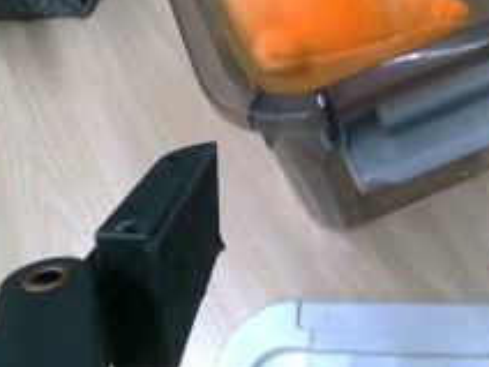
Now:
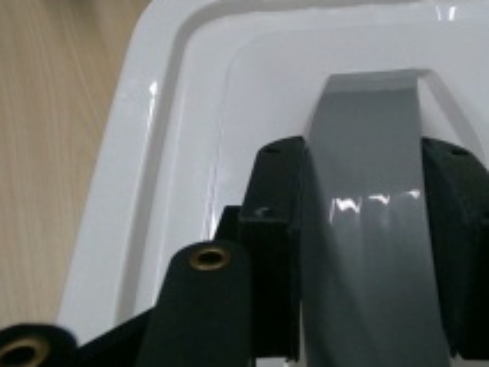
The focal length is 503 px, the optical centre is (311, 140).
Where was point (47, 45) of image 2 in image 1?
[2, 98]
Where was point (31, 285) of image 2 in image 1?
out of view
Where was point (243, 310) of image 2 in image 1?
on the gripper
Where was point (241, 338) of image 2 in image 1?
on the gripper
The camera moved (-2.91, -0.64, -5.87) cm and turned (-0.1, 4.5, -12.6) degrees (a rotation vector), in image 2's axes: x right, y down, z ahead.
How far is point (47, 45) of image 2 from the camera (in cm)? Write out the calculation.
Same point in image 1: (2, 98)
Lens distortion: small
With the camera's turn undone = (2, 98) rotated by (0.1, -4.5, 12.6) degrees = (-37, 20)
Shift in x = -37 − 47 = -84 px
Pixels from centre = -37 − 311 = -348 px
Depth = (focal length × move right − pixels from centre × move ahead) / shift = (503 × (-2.91) − (-348) × (-5.87)) / (-84) = (-1463.73 − 2042.76) / (-84) = -3506.49 / (-84) = 41.7 cm
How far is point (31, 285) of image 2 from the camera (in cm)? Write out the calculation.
Same point in image 1: out of view, so can't triangulate
Estimated depth ≈ 30.0 cm
